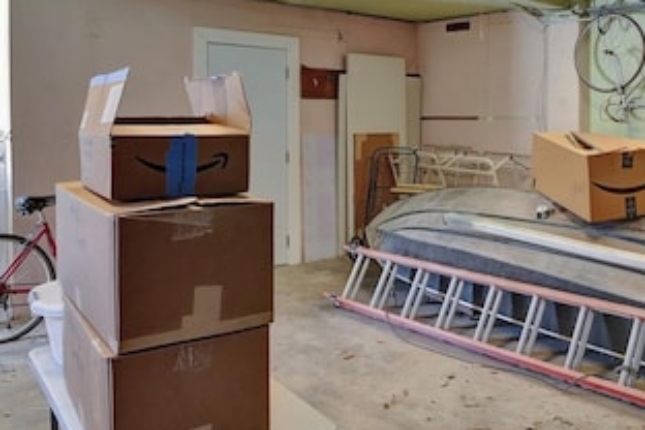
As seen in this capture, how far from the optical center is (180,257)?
1.40 m

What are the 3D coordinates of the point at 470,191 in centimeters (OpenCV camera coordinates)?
(117, -19, 484)

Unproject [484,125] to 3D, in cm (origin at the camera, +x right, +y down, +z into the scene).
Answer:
(159, -88, 594)

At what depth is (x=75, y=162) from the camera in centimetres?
466

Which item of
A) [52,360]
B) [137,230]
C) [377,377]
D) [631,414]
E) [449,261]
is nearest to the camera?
[137,230]

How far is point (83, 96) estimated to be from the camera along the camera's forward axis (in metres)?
4.60

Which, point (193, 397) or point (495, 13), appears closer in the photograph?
point (193, 397)

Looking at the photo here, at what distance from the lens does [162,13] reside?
489 cm

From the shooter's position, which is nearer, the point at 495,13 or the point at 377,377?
the point at 377,377

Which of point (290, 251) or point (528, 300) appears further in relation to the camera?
point (290, 251)

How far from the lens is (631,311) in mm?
2933

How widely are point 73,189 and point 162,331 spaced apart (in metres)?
0.60

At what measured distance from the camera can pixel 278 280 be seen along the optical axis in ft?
17.6

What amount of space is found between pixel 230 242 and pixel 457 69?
16.9 ft

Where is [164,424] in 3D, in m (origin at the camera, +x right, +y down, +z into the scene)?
(-0.32, 0.43, 1.46)

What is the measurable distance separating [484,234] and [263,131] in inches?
91.9

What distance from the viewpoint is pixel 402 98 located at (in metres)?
6.34

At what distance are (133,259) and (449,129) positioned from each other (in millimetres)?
5289

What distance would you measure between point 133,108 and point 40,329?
1612 mm

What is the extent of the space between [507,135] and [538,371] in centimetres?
304

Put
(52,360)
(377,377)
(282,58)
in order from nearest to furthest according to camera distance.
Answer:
(52,360)
(377,377)
(282,58)

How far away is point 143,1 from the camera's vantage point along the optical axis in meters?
4.79

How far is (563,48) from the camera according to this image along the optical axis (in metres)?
5.25
